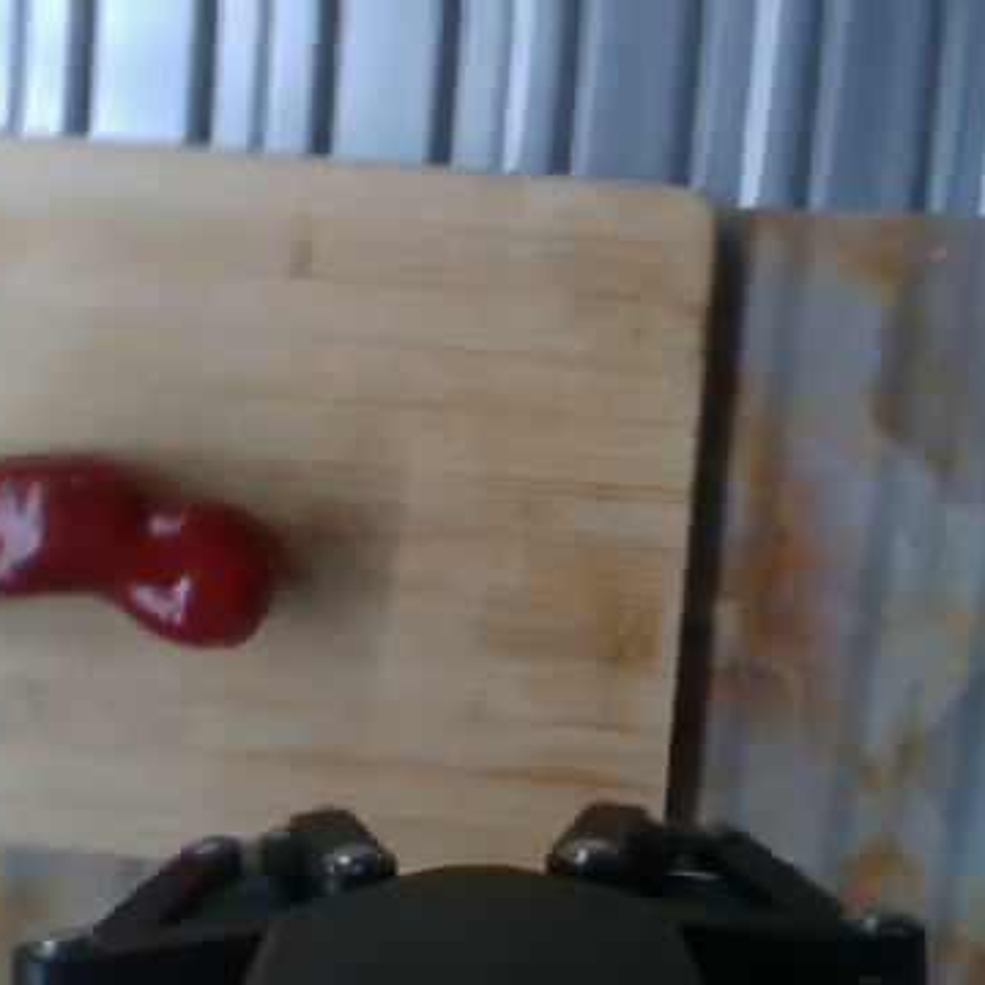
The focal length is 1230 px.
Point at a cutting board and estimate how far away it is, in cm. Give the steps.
Location: (373, 346)
Endpoints: (134, 851), (190, 150)
Span in pixels = √((190 − 134)² + (851 − 150)²) = 703 px
Real span ≈ 23.0 cm
Distance from the camera = focal length × real span ÷ span in pixels = 1230 × 23.0 ÷ 703 = 40.2 cm
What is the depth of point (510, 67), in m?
0.409
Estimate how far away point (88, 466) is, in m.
0.363
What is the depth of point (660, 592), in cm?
40.5
